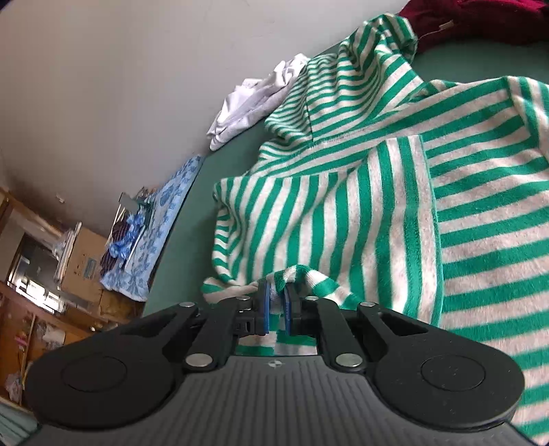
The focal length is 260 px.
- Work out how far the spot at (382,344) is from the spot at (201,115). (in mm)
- It comes to 744 mm.
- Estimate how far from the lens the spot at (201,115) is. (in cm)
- Roughly 67.3 cm.
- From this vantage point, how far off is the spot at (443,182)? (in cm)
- It's about 14.2 cm away.
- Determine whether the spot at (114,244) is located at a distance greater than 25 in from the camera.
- Yes
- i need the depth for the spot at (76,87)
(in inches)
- 23.5 in or so.
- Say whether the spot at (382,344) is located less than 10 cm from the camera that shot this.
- Yes
